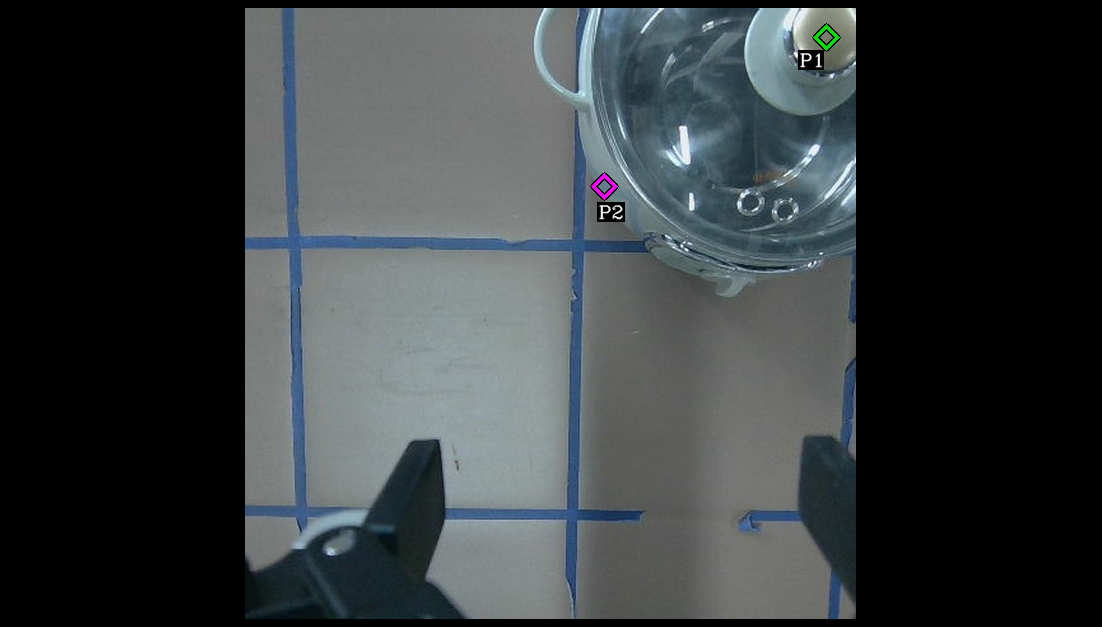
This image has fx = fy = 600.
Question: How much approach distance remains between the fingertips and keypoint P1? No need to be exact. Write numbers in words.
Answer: eighteen centimetres

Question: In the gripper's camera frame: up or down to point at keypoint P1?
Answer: up

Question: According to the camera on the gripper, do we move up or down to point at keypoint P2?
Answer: up

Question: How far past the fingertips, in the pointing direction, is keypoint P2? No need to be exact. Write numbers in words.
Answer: twenty-eight centimetres

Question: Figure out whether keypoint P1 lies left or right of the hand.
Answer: right

